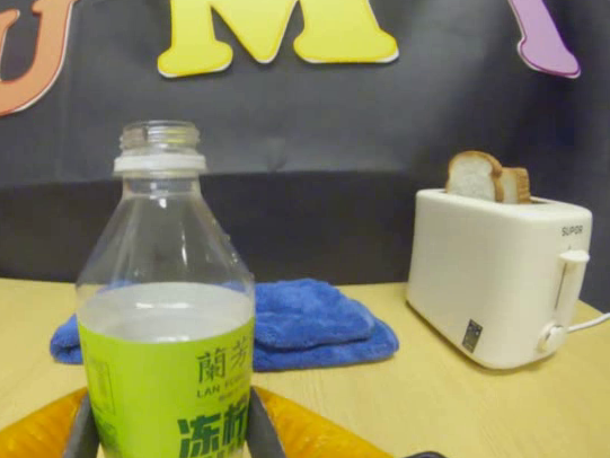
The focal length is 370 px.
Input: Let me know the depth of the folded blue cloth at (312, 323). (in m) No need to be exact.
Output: About 0.34 m from the camera.
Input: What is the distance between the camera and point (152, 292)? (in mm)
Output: 95 mm.
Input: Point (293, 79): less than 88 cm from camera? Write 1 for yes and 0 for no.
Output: 1
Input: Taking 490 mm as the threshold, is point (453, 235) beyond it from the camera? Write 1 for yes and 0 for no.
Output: 0
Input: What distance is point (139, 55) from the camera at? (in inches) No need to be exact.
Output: I'd say 19 in.
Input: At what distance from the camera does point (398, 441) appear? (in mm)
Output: About 213 mm.
